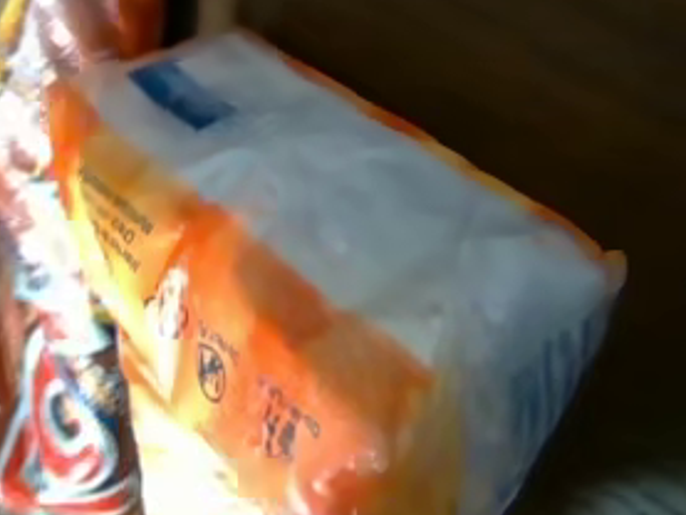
- Is the spot at pixel column 184, row 28 or is the spot at pixel column 603, row 169 the farther one from the camera?
- The spot at pixel column 184, row 28
- Find the distance between the spot at pixel column 201, row 501 and the camera.
- 9.5cm
- So how far is the spot at pixel column 315, row 85 from the spot at pixel column 603, row 169?
- 2.7cm
- Need depth of the spot at pixel column 573, row 412 from the camera.
- 8.4cm
- What distance separates the spot at pixel column 573, row 412 from the spot at pixel column 184, row 28?
- 6.3cm
- How much farther from the viewer is the spot at pixel column 174, row 33 than the spot at pixel column 662, row 266?
- 2.9cm
- Could you estimate how far the spot at pixel column 315, row 85 is from the camera?
- 7.4cm
